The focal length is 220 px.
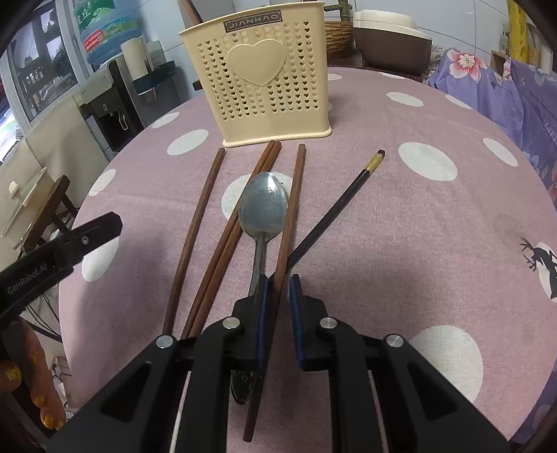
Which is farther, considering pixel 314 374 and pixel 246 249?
pixel 246 249

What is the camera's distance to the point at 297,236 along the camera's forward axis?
0.508 feet

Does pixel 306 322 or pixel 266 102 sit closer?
pixel 306 322

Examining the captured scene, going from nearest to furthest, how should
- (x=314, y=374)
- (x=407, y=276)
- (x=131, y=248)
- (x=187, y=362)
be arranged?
1. (x=187, y=362)
2. (x=314, y=374)
3. (x=407, y=276)
4. (x=131, y=248)

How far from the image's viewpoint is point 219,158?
231 mm

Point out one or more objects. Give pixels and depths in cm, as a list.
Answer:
- dark gold-banded chopstick [334,209]: 15.9 cm
- metal spoon [263,207]: 16.0 cm
- cream perforated utensil holder [268,75]: 17.7 cm

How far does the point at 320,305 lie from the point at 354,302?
38 mm

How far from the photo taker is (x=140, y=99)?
23.95 inches

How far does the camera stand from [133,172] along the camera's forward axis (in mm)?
274

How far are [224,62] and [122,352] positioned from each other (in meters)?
0.271

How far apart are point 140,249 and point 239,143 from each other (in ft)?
0.536

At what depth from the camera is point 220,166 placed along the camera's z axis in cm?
22.8

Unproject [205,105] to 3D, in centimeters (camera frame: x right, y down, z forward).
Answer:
(-15.7, -26.0, 39.6)

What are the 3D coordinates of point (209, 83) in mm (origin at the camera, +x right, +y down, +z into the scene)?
(-72, -149, 184)

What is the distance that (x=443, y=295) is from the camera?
0.348ft

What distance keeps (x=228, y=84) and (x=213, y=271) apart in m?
0.182

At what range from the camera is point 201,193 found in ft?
0.651

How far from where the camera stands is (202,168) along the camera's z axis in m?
0.234
